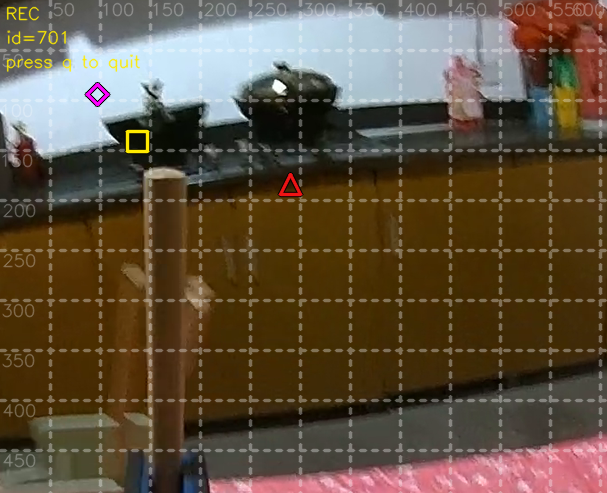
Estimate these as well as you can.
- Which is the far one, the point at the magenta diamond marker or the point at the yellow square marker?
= point at the magenta diamond marker
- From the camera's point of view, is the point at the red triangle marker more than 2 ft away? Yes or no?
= yes
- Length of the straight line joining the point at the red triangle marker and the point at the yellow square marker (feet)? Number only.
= 1.6
